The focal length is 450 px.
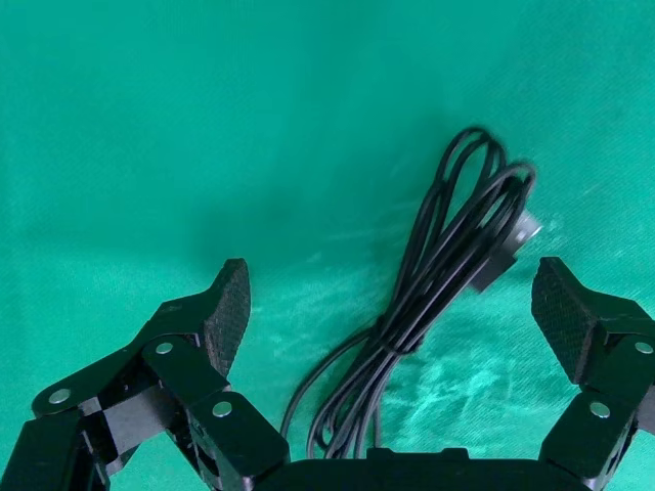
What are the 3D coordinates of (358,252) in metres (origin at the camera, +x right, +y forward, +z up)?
(0.012, 0.163, -0.002)

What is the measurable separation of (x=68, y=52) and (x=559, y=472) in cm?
17.1

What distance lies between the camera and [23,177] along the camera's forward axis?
157 millimetres

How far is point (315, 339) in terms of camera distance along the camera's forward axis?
6.78 inches

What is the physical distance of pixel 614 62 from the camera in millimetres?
143

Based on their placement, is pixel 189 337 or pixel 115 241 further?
pixel 115 241

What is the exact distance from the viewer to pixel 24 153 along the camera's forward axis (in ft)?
0.509

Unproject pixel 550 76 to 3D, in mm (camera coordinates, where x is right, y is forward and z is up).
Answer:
(75, 145, 57)

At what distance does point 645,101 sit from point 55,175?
204mm

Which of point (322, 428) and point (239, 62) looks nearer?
point (239, 62)

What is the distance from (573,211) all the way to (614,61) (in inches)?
2.05

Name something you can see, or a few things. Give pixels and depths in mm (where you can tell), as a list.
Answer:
- thin bundled cable (420, 297)
- USB plug (513, 244): 154 mm

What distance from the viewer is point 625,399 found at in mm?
78

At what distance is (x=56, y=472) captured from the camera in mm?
74

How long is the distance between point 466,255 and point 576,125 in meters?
0.060

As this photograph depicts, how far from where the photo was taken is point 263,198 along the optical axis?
0.518 ft

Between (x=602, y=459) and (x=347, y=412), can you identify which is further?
(x=347, y=412)

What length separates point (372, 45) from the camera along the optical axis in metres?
0.144
